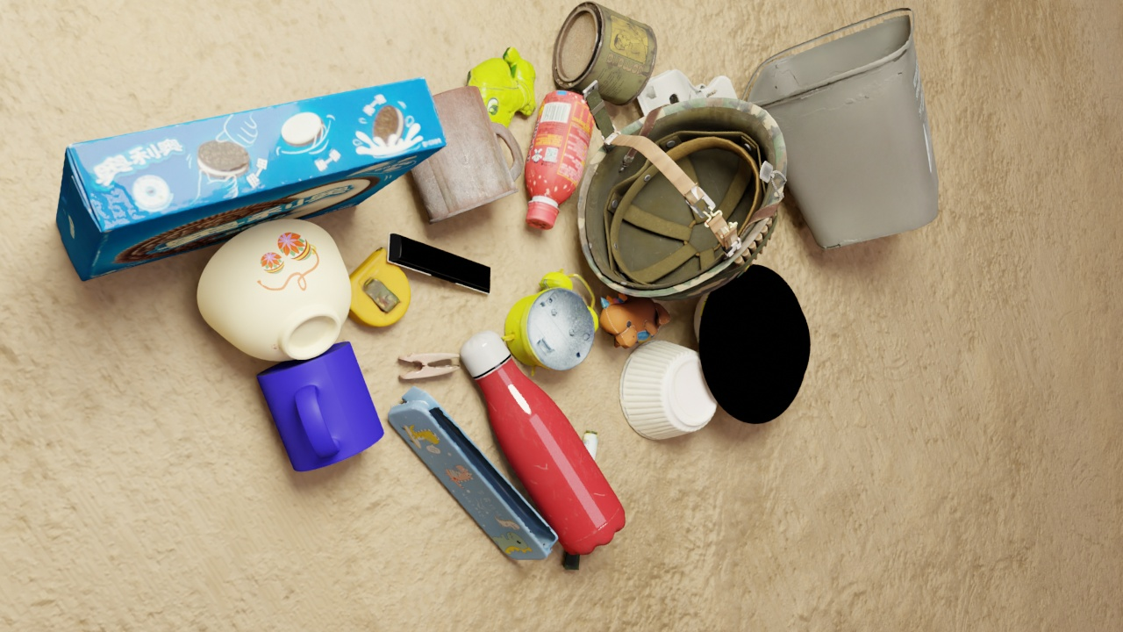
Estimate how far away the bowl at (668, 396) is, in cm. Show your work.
Opposite edges: (660, 340), (660, 440)
Real size parallel to the image plane ≈ 11.3 cm
Size in pixels = 440 − 340 = 100 px
Focal length ≈ 810 px
Depth = focal length × real size ÷ size in pixels = 810 × 11.3 ÷ 100 = 91.5 cm
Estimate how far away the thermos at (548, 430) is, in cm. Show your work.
Opposite edges: (471, 336), (603, 545)
Real size parallel to the image plane ≈ 24.4 cm
Size in pixels = √((603 − 471)² + (545 − 336)²) = 247 px
Depth = focal length × real size ÷ size in pixels = 810 × 24.4 ÷ 247 = 80.0 cm
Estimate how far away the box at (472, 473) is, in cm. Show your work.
Opposite edges: (400, 400), (545, 558)
Real size parallel to the image plane ≈ 20.1 cm
Size in pixels = √((545 − 400)² + (558 − 400)²) = 214 px
Depth = focal length × real size ÷ size in pixels = 810 × 20.1 ÷ 214 = 76.1 cm
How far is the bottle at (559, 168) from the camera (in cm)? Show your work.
Opposite edges: (573, 91), (539, 229)
Real size parallel to the image plane ≈ 14.6 cm
Size in pixels = √((573 − 539)² + (229 − 91)²) = 142 px
Depth = focal length × real size ÷ size in pixels = 810 × 14.6 ÷ 142 = 83.3 cm
